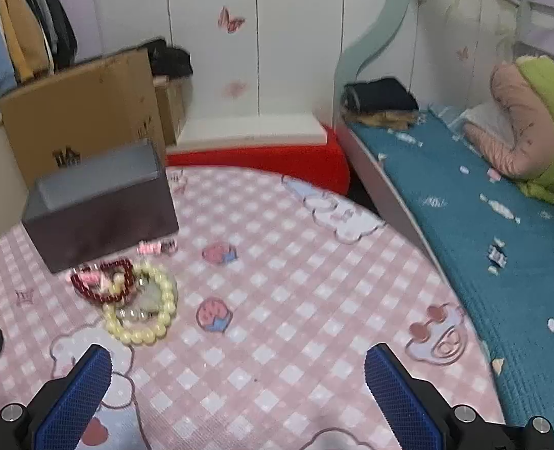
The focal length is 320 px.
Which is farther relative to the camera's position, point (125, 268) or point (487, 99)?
point (487, 99)

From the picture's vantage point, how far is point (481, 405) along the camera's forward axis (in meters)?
0.160

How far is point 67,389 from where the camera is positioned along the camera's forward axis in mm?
69

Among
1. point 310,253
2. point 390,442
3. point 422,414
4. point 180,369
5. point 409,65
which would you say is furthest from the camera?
point 409,65

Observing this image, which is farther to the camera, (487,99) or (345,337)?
(487,99)

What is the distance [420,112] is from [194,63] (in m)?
1.213

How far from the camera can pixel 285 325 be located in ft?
0.723

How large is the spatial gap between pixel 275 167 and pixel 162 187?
3.572ft

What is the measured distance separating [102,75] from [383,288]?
82.4 centimetres

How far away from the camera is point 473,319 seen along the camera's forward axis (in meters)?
0.561

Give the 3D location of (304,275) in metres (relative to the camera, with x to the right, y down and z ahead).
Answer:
(0.023, 0.041, 0.259)

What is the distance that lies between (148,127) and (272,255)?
2.877 feet

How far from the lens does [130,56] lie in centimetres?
79.3

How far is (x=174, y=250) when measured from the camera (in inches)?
11.03

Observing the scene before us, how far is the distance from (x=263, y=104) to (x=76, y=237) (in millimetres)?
1411

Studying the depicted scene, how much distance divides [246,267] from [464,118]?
1.481 meters

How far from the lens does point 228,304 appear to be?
234 mm

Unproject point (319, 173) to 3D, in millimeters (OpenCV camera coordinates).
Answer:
(188, -227, 1372)

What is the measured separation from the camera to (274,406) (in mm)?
172

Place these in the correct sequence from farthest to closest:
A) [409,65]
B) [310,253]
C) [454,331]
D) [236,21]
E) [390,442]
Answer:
1. [409,65]
2. [236,21]
3. [310,253]
4. [454,331]
5. [390,442]

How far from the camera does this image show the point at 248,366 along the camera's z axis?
0.634ft

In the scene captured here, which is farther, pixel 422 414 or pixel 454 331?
pixel 454 331

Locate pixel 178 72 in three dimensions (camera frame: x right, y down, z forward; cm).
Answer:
(-39.3, -65.4, 117.8)
